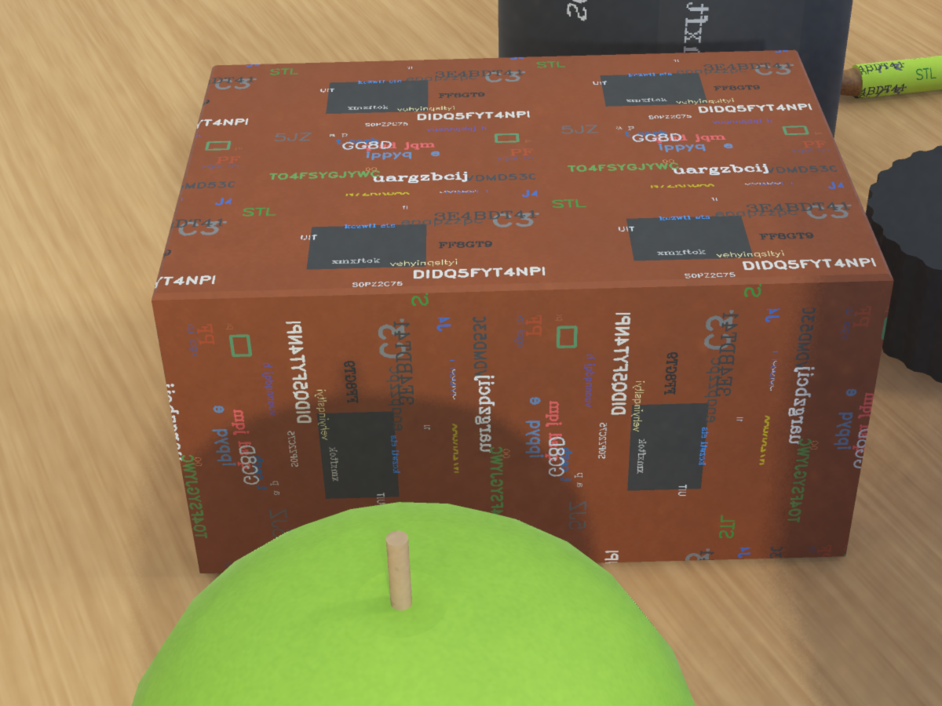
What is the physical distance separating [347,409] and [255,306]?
0.99 inches

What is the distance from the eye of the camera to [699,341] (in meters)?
0.25

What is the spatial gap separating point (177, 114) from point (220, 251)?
18.1 cm

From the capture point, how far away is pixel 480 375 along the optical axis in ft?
0.83

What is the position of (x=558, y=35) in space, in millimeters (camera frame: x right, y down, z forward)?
(19, -71, 342)

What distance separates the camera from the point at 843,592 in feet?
0.90

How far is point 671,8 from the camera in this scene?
0.33 m

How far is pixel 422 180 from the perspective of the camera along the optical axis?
26.9 centimetres

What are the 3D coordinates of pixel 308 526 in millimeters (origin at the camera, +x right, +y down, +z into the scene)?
(-21, 22, 197)

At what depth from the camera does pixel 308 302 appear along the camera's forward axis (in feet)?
0.80

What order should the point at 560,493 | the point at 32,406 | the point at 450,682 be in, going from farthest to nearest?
the point at 32,406, the point at 560,493, the point at 450,682

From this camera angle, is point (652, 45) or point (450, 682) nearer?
point (450, 682)

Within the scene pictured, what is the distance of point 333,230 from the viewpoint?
0.26 meters

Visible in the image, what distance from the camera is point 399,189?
26.7cm

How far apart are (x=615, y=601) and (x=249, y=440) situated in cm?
9.1

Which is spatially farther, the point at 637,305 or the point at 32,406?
the point at 32,406

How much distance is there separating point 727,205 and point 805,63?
3.86 inches

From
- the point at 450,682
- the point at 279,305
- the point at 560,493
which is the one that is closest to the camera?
the point at 450,682

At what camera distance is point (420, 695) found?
168 mm

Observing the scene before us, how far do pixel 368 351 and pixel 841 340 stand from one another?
7.7 cm

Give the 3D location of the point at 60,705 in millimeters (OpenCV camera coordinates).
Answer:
(-68, 59, 256)

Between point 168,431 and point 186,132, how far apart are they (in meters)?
0.13

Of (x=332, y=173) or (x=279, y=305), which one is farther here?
(x=332, y=173)
